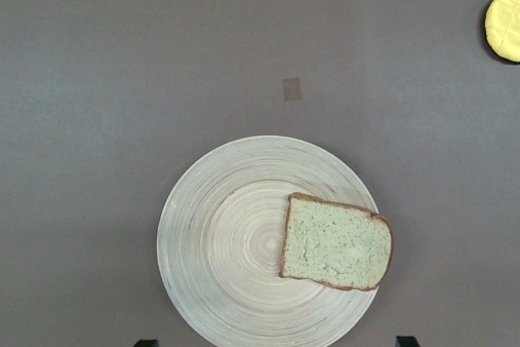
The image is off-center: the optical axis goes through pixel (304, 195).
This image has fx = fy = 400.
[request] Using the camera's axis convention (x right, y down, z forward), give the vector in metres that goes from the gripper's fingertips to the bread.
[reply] [0.052, -0.001, 0.349]
